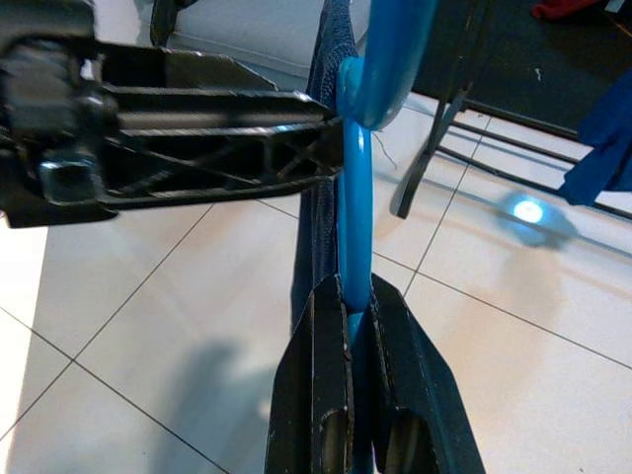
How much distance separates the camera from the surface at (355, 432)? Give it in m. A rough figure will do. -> 0.07 m
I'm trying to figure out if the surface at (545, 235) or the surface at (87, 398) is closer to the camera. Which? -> the surface at (87, 398)
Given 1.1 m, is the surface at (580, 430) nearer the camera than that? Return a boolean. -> true
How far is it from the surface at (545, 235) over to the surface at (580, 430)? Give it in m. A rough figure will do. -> 0.41 m
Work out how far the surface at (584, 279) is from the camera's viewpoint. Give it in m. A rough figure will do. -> 0.85 m
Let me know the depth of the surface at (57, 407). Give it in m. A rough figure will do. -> 0.77 m
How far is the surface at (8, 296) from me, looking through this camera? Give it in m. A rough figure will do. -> 0.90 m
